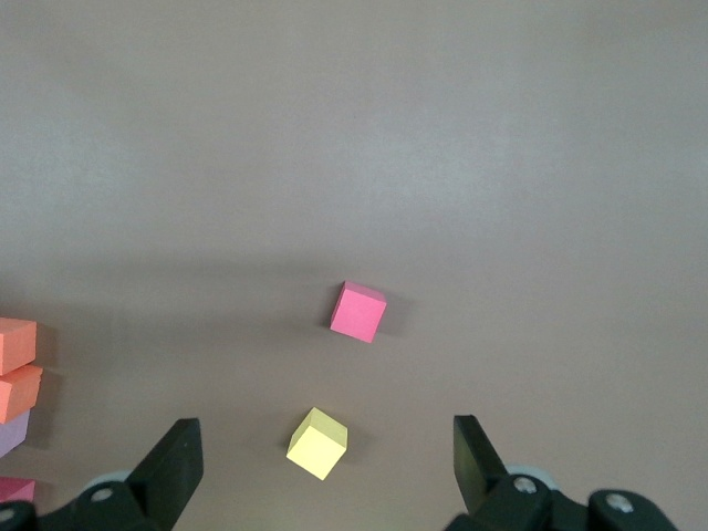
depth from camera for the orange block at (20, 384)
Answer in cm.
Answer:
60.2 centimetres
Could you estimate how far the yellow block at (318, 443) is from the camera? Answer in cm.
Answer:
59.6 centimetres
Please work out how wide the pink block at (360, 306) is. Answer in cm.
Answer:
6.2 centimetres
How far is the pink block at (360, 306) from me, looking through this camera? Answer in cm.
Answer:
57.0 centimetres
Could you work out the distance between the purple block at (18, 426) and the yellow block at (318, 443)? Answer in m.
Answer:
0.454 metres
